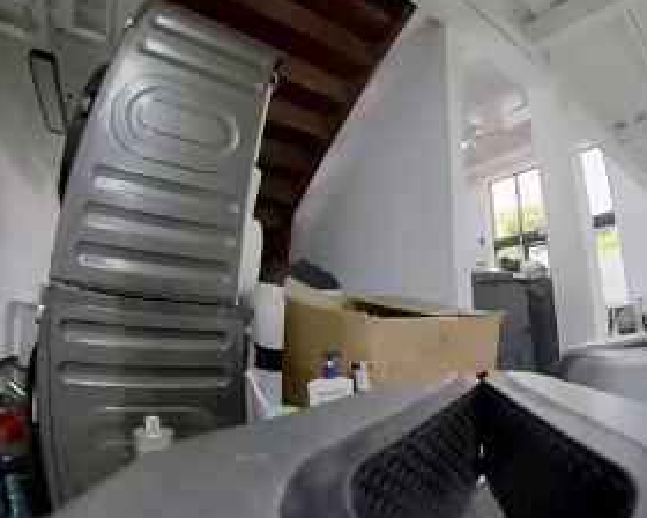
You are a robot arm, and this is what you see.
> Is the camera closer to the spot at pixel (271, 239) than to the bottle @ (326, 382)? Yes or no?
no
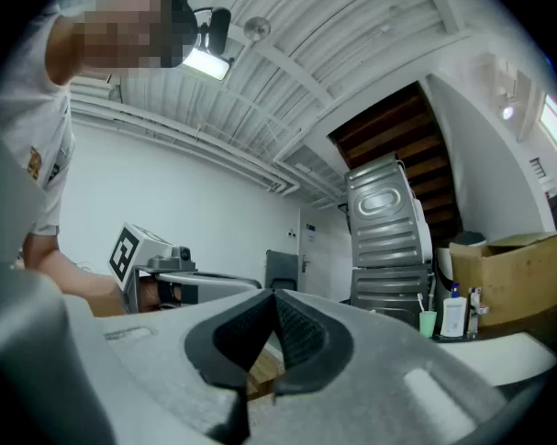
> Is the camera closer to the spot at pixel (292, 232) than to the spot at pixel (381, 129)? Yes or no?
no
